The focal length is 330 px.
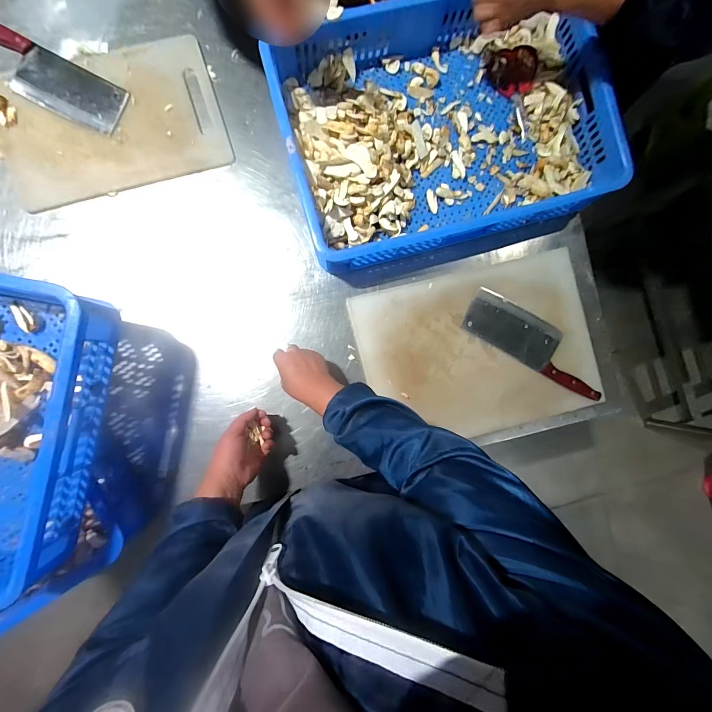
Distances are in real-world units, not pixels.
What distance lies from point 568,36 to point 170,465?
1.11 m

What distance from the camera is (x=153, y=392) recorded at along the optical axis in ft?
2.06

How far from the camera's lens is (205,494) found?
0.47 m

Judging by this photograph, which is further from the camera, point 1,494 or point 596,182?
point 596,182

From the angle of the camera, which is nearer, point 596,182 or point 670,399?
point 596,182

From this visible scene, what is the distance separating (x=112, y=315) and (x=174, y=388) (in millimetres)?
176

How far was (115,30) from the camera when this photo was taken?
64.1 cm

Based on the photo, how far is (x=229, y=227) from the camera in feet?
2.20

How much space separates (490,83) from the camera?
2.185 ft

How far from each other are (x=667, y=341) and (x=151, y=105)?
190.0cm

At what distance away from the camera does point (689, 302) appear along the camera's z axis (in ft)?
4.26

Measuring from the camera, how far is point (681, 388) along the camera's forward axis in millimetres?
1313

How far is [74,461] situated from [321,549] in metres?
0.46

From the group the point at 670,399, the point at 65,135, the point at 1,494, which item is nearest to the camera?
the point at 1,494

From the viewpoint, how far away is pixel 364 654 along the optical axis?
0.538 feet

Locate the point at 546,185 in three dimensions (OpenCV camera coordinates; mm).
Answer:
(374, -335, 656)

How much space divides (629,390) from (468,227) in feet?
4.29

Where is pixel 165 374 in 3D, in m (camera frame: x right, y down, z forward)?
(-0.359, 0.035, 0.629)

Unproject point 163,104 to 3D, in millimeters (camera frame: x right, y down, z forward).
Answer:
(-366, -477, 635)

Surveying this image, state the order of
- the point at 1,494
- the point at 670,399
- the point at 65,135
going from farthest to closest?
1. the point at 670,399
2. the point at 65,135
3. the point at 1,494

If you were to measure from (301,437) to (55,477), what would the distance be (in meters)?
0.36

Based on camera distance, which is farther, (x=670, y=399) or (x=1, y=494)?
(x=670, y=399)

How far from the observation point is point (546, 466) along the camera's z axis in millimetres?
1434
